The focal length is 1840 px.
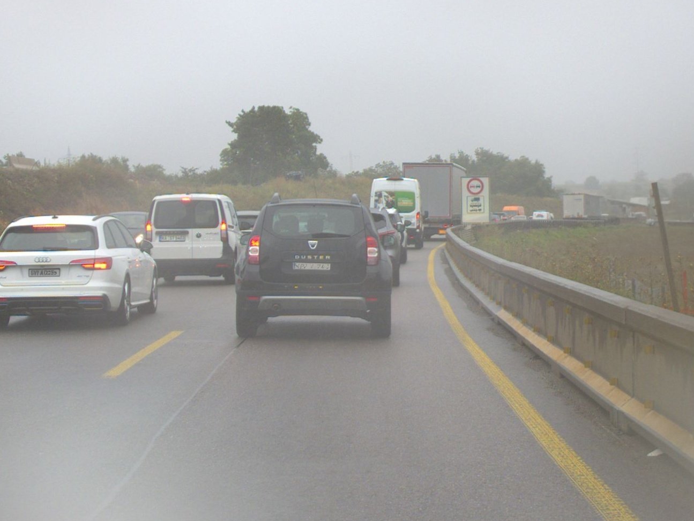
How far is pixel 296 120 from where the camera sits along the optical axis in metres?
20.4

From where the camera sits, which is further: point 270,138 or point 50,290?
point 50,290

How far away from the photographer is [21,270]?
22.1 metres

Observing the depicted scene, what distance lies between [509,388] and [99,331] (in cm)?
883

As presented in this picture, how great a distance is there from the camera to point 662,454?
1094 cm

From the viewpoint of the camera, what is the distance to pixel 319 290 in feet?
66.9

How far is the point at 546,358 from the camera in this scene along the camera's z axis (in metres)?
14.3

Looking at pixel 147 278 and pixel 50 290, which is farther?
pixel 147 278

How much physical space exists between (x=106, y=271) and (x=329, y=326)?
3208 millimetres

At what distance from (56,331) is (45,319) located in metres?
0.21

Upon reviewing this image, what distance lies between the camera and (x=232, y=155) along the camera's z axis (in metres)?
20.4

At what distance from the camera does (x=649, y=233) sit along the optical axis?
14203mm

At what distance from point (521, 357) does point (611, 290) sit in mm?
871

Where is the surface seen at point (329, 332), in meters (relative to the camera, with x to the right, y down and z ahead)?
(-0.19, 0.79, 20.45)

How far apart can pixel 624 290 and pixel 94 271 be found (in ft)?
30.8

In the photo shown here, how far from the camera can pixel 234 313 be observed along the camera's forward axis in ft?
67.2

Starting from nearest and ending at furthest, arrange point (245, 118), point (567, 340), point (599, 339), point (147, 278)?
point (599, 339)
point (567, 340)
point (245, 118)
point (147, 278)

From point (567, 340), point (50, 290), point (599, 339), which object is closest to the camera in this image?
point (599, 339)

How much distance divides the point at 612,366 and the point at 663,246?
1.00 metres

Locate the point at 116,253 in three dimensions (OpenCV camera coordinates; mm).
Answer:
(-2790, -86, 22198)

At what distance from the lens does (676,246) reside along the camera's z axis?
46.5ft

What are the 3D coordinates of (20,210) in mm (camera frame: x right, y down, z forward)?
(-3930, -605, 22068)
